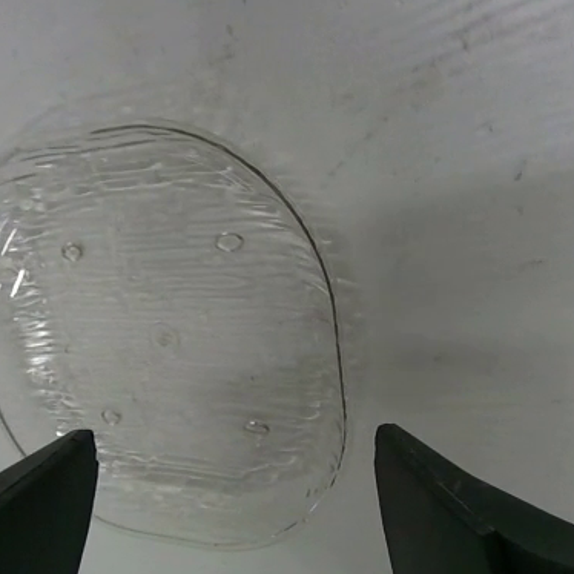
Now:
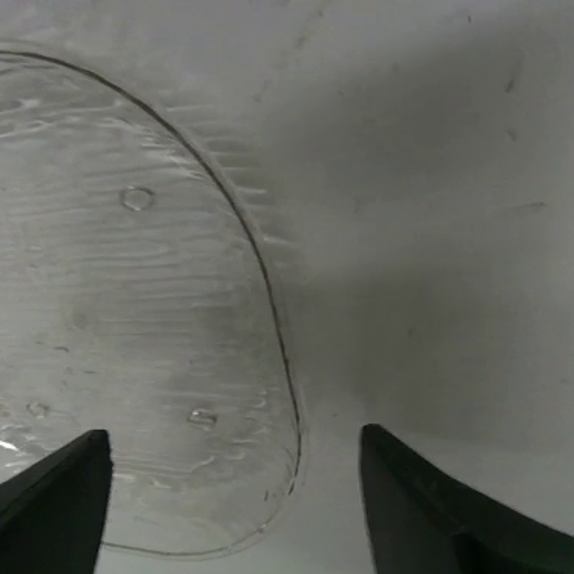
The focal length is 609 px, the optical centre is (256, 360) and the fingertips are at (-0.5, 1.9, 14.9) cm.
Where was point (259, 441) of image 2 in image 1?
[305, 449]
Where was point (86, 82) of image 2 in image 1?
[209, 151]
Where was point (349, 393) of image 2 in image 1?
[386, 410]
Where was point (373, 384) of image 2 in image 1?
[407, 403]
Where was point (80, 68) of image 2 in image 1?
[209, 140]
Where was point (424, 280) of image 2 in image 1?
[452, 318]
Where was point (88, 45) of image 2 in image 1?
[209, 126]
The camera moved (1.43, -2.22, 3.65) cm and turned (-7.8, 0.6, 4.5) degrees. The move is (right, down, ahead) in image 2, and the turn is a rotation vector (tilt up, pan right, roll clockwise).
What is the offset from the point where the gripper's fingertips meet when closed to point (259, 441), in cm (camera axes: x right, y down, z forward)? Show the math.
In image 1: (305, 449)
Lens distortion: small
With the camera's turn undone = (305, 449) rotated by (7.8, -0.6, -4.5) degrees = (302, 362)
Disparity in y = 362 - 441 = -79 px
Pixels from centre = 362 - 360 = 2 px
Depth = (focal length * move down - pixels from centre * move ahead) / disparity = (609 * (-2.22) - 2 * 3.65) / (-79) = (-1351.98 - 7.3) / (-79) = -1359.28 / (-79) = 17.2 cm
Right of the camera = (x - centre x) * depth / focal length = (259 - 256) * 17.2 / 609 = 0.1 cm
Down from the camera = (y - centre y) * depth / focal length = (441 - 360) * 17.2 / 609 = 2.3 cm
Offset = (right, down, depth) - fingertips = (0.1, 2.3, 17.2) - (-0.5, 1.9, 14.9) = (0.6, 0.4, 2.3) cm
Between the fingers? no
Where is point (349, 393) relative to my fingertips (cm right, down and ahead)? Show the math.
In image 1: (386, 410)
Lens distortion: small
With the camera's turn undone = (386, 410) rotated by (7.8, -0.6, -4.5) degrees = (380, 317)
Disparity in y = 317 - 393 = -76 px
Pixels from centre = 317 - 360 = -43 px
Depth = (focal length * move down - pixels from centre * move ahead) / disparity = (609 * (-2.22) - (-43) * 3.65) / (-76) = (-1351.98 - (-156.95)) / (-76) = -1195.03 / (-76) = 15.7 cm
Right of the camera = (x - centre x) * depth / focal length = (349 - 256) * 15.7 / 609 = 2.4 cm
Down from the camera = (y - centre y) * depth / focal length = (393 - 360) * 15.7 / 609 = 0.9 cm
Offset = (right, down, depth) - fingertips = (2.4, 0.9, 15.7) - (-0.5, 1.9, 14.9) = (2.9, -1.0, 0.8) cm
Between the fingers? maybe
